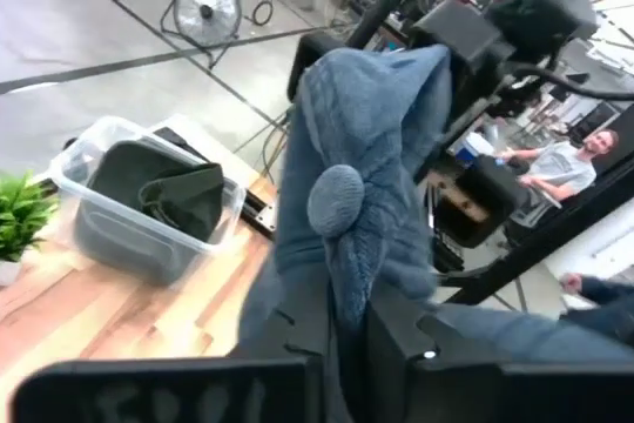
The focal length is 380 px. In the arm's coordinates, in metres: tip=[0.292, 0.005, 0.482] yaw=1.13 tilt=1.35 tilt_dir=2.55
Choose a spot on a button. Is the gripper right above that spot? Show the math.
Button: pixel (336, 201)
Spot straight below the gripper: (343, 281)
Offset right in the image ≈ -0.017 m
Offset up in the image ≈ 0.003 m
Image right, in the arm's axes = (cos(yaw), sin(yaw)) = (cos(1.13), sin(1.13)) = (0.427, 0.904)
Image up, in the arm's axes = (-sin(yaw), cos(yaw)) = (-0.904, 0.427)
Move = offset right * image right + offset up * image up = -0.017 * (0.427, 0.904) + 0.003 * (-0.904, 0.427) = (-0.010, -0.014) m
Goal = tip + move = (0.292, 0.005) + (-0.010, -0.014) = (0.282, -0.009) m
Distance to move = sqrt((-0.010)^2 + (-0.014)^2) = 0.017 m
Lined up (within 0.02 m)? 0.017 < 0.02, so yes
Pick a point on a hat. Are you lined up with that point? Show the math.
Hat: pixel (370, 141)
Spot straight below the gripper: (343, 281)
Offset right in the image ≈ -0.012 m, ignoring height (the point only appears right of the landing spot because of the viewpoint)
Offset up in the image ≈ 0.022 m
Image right, in the arm's axes = (cos(yaw), sin(yaw)) = (cos(1.13), sin(1.13)) = (0.427, 0.904)
Image up, in the arm's axes = (-sin(yaw), cos(yaw)) = (-0.904, 0.427)
Move = offset right * image right + offset up * image up = -0.012 * (0.427, 0.904) + 0.022 * (-0.904, 0.427) = (-0.025, -0.001) m
Goal = tip + move = (0.292, 0.005) + (-0.025, -0.001) = (0.267, 0.004) m
Distance to move = sqrt((-0.025)^2 + (-0.001)^2) = 0.025 m
Lined up (within 0.02 m)? 0.025 >= 0.02, so no
